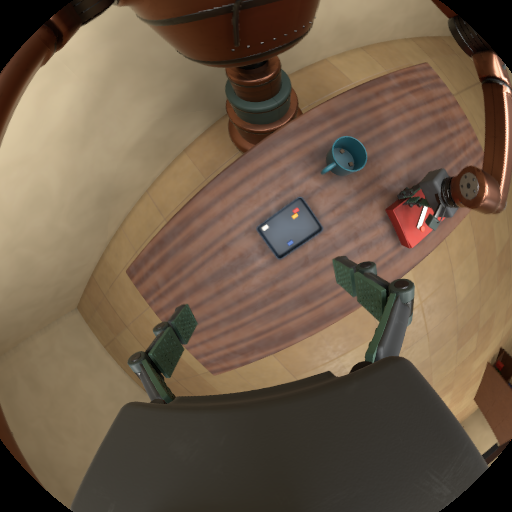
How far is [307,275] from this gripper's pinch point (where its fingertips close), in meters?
0.401

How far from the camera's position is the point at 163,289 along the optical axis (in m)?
0.635

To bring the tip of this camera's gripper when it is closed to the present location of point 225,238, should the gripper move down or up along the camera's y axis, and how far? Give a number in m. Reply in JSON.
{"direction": "up", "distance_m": 0.086}

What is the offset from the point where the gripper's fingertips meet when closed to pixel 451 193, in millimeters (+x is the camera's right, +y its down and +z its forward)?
(357, -150, 35)

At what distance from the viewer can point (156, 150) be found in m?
1.076

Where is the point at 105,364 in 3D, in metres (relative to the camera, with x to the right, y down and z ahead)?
(-2.512, 1.811, 2.086)

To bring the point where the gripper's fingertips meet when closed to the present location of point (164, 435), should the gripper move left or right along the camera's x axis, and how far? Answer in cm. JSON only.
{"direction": "left", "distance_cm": 2.8}

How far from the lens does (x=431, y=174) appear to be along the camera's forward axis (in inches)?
9.97

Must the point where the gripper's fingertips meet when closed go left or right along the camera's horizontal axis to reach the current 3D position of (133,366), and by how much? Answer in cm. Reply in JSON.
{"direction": "left", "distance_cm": 8.2}

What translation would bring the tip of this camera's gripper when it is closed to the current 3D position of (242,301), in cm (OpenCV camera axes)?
(-4.8, 11.0, 42.6)

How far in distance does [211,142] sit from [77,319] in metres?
3.419

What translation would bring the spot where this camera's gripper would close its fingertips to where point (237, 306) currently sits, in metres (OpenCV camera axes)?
(-0.065, 0.129, 0.434)

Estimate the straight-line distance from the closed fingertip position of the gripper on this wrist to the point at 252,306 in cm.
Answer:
44.4

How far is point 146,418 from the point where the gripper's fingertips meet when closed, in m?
0.138

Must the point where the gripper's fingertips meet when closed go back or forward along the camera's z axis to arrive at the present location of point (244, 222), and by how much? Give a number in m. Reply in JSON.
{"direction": "forward", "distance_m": 0.363}

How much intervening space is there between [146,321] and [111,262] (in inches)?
30.92

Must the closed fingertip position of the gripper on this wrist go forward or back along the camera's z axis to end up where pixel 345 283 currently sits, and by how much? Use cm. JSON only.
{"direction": "back", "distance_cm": 2.6}

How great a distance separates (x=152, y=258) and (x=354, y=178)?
0.702 m

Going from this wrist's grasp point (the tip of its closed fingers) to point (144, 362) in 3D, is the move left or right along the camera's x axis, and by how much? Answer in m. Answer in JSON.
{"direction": "left", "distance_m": 0.073}

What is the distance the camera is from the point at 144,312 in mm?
1794
